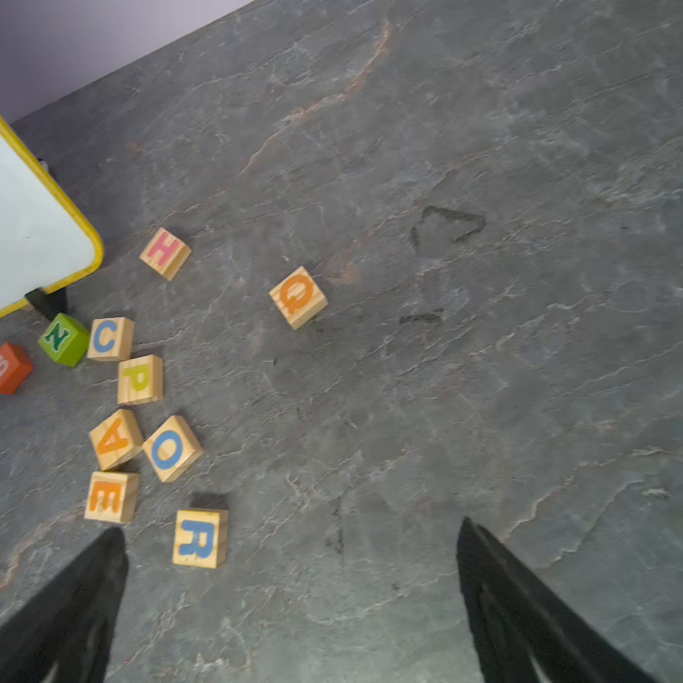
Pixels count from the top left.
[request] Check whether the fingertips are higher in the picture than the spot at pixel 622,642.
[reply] yes
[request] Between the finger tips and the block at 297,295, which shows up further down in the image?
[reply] the finger tips
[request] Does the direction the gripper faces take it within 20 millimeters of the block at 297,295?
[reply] yes
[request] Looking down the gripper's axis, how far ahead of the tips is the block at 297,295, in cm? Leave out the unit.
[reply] 18.8
